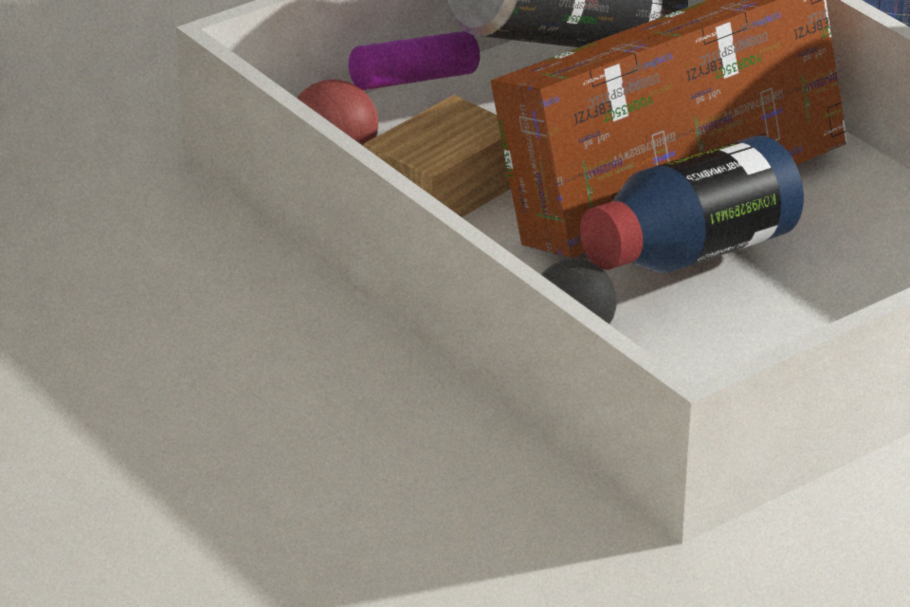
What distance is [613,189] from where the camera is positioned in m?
1.47

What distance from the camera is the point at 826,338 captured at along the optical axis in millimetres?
1306

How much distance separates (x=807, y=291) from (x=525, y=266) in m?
0.18

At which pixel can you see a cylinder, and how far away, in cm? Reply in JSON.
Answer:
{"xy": [413, 60], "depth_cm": 155.3}

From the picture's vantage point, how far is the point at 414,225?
1403 millimetres

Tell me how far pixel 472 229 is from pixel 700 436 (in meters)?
0.16

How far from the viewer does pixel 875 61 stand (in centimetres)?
155.3

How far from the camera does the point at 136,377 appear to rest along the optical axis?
4.617 ft

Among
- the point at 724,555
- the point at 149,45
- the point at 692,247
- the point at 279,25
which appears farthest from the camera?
the point at 149,45

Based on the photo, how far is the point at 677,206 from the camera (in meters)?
1.42

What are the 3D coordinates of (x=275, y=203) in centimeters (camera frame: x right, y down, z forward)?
(-8.9, -5.0, 150.8)

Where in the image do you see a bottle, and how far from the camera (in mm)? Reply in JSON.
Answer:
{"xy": [697, 208], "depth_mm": 1421}

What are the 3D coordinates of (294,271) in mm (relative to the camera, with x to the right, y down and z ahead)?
(-79, -16, 1482)

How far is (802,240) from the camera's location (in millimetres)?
1503

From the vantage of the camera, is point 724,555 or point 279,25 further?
point 279,25

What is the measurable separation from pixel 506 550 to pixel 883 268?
28.7cm

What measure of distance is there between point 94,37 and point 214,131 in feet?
0.56

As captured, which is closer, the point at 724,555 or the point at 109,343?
the point at 724,555

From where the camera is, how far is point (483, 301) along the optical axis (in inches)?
54.15
